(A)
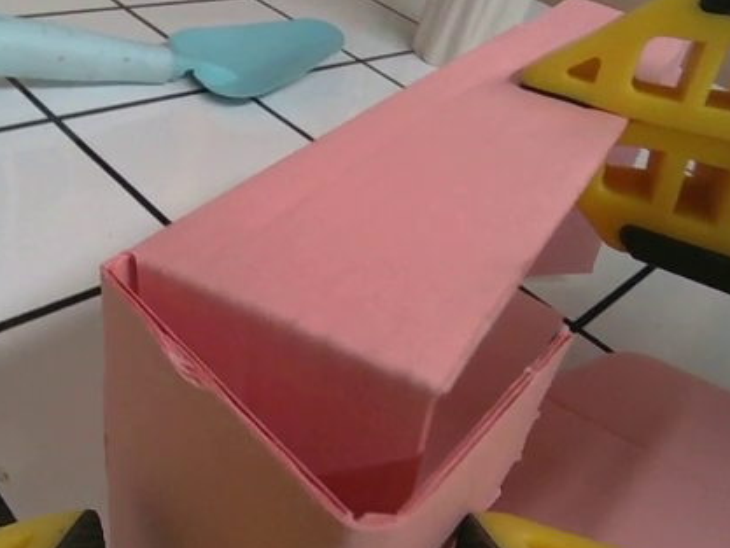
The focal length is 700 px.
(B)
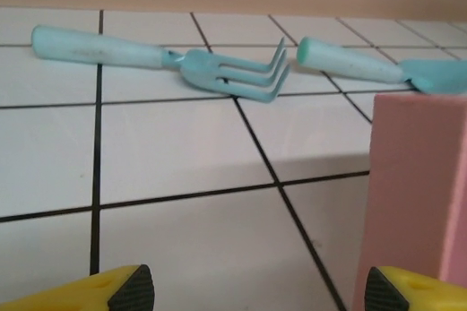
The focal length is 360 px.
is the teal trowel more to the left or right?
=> right
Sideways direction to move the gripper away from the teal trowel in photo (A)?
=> right
